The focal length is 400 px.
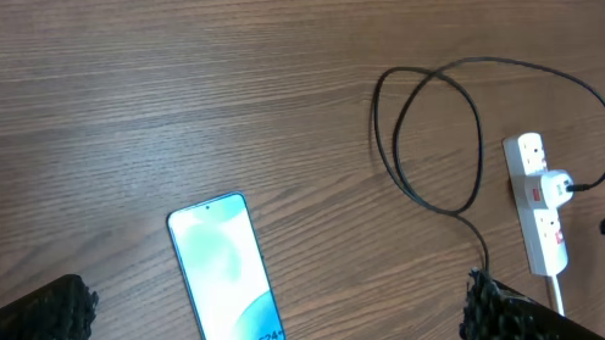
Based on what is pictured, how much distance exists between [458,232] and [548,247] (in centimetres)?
15.9

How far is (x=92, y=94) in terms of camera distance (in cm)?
33.1

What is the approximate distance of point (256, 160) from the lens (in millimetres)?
403

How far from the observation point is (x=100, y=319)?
1.059ft

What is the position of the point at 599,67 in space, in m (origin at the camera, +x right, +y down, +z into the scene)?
(0.558, -0.194, 0.764)

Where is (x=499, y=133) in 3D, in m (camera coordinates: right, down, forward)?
(0.290, -0.054, 0.598)

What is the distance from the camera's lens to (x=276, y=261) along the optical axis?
40.5 cm

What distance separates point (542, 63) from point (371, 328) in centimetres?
52.4

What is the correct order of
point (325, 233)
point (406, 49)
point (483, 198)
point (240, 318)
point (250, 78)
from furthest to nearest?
1. point (483, 198)
2. point (406, 49)
3. point (325, 233)
4. point (250, 78)
5. point (240, 318)

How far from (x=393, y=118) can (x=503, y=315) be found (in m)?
0.428

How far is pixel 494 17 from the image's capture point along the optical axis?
0.618m

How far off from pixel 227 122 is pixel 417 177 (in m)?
0.256

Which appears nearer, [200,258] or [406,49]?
[200,258]

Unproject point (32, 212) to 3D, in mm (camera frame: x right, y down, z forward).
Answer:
(-215, 34, 304)

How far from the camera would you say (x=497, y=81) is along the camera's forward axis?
607 mm

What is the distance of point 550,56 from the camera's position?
26.94 inches

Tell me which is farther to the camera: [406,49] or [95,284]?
[406,49]

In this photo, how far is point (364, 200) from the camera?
466 millimetres

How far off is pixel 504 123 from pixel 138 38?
522 mm

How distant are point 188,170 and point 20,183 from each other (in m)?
0.135

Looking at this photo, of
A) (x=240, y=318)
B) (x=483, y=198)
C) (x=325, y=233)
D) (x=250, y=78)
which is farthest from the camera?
(x=483, y=198)

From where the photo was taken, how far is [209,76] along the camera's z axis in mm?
384

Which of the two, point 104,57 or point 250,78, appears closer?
point 104,57
